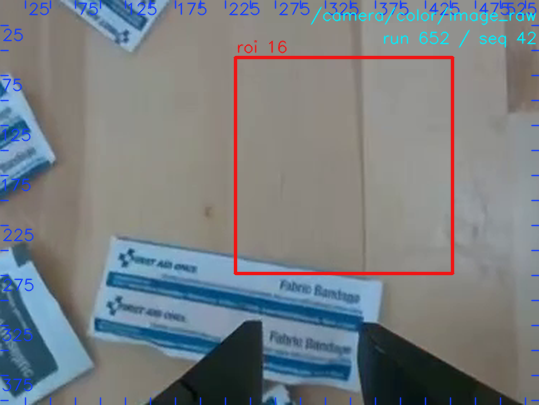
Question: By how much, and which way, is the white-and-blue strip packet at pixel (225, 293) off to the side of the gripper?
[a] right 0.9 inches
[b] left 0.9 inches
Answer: b

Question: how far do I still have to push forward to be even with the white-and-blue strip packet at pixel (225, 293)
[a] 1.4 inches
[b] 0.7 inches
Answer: a

